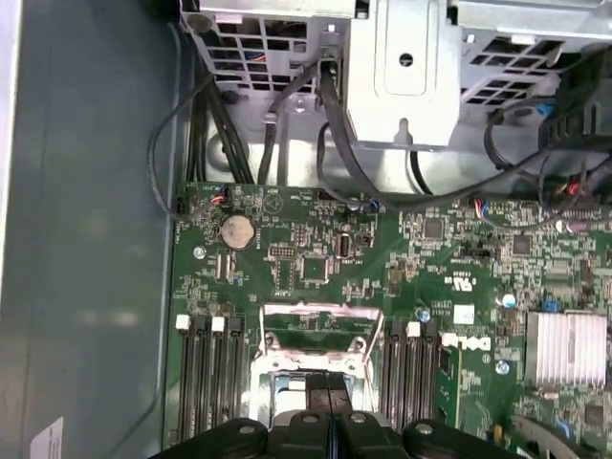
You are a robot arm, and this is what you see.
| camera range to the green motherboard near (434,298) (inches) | 9.4 |
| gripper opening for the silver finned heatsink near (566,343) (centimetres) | 4.7 |
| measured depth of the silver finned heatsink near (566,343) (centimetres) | 23.0 |
